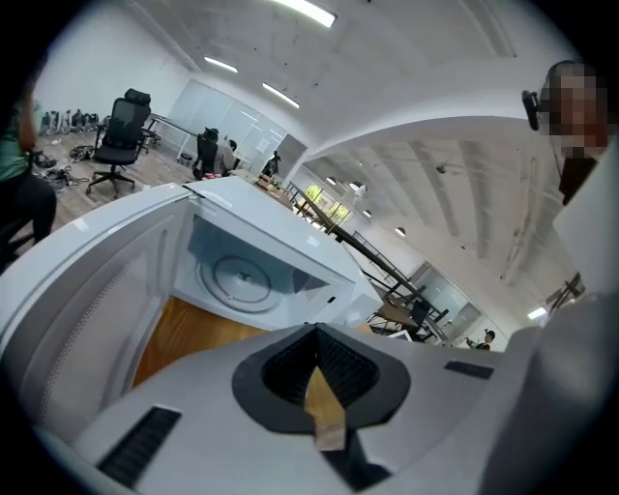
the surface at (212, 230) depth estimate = 39.0 cm.
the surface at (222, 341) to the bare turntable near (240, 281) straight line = 16.2 cm.
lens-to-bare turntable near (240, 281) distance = 37.7 cm.
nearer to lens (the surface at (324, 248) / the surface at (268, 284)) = The surface at (324, 248).
